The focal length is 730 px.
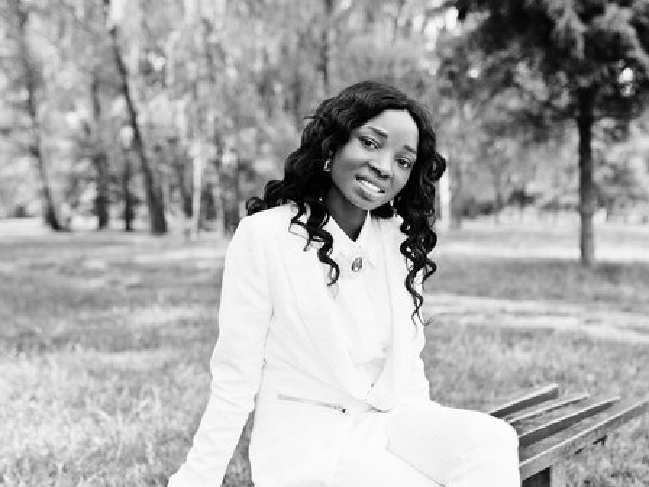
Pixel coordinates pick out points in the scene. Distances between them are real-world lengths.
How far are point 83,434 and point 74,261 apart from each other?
11918 millimetres

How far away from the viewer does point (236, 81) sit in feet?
59.9

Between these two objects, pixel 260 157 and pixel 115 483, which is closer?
pixel 115 483

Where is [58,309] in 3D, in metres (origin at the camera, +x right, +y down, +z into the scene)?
(-3.03, 0.75, 8.26)

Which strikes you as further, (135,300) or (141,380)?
(135,300)

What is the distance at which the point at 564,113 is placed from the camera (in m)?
11.6

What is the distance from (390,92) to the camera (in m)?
2.22

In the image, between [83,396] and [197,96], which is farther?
[197,96]

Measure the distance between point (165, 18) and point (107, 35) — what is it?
13.7 feet

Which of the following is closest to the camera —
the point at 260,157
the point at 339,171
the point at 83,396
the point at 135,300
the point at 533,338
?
the point at 339,171

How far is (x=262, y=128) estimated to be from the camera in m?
17.2

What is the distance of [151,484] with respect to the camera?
10.7 feet

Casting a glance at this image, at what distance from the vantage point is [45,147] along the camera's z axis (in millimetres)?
33004

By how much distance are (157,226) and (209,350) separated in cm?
2056

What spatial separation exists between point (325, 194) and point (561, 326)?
5.47m

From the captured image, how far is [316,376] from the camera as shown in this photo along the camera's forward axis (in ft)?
7.04

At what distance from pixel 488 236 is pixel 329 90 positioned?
992 centimetres

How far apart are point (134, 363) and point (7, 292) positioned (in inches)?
216

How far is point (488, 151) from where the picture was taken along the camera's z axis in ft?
48.0

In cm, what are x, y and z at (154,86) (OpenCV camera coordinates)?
(-576, -532, 2454)

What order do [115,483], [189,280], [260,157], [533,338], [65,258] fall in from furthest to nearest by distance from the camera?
[260,157], [65,258], [189,280], [533,338], [115,483]

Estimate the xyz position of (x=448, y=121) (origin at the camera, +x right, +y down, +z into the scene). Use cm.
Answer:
(308, -304, 1810)

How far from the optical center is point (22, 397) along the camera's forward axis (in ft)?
14.7
